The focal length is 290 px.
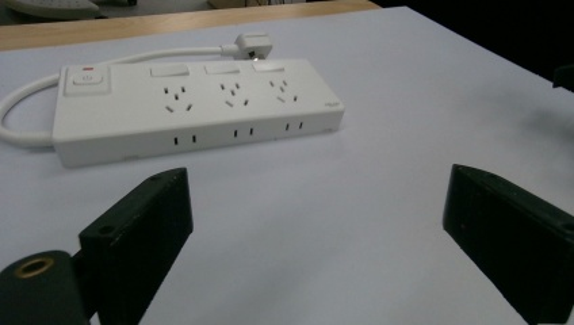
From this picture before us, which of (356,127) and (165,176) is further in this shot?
(356,127)

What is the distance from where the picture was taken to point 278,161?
9.10 inches

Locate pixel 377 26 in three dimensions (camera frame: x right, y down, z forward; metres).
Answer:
(0.153, -0.228, 0.489)

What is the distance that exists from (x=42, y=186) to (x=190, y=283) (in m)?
0.113

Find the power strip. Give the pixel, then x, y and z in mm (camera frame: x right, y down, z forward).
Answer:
[196, 113], at (-65, -36, 215)

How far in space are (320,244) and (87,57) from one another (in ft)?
0.900

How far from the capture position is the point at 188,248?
17.0cm

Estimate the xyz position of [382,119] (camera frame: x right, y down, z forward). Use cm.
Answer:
(9.9, -4.3, 29.9)

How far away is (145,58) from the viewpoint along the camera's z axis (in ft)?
0.860

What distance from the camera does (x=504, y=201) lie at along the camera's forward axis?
0.073 meters

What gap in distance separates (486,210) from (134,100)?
0.218m

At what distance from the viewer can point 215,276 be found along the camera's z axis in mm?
162

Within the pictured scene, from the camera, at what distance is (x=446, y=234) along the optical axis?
8.34 inches

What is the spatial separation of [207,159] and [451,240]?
0.187m

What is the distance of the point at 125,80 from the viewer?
224 mm

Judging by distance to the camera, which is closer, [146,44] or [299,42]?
[146,44]

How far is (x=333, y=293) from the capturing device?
168 mm

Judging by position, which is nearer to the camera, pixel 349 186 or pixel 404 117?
pixel 349 186
